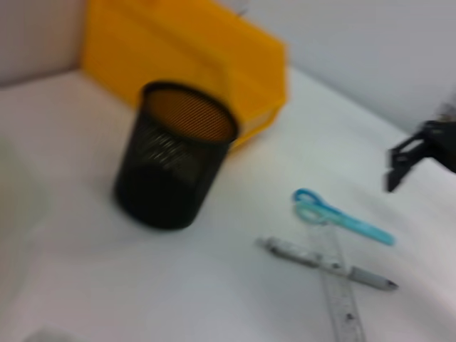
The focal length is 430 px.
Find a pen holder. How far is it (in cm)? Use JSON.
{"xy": [175, 156], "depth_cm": 31.9}
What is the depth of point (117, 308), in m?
0.296
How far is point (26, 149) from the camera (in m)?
0.380
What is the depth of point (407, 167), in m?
0.454
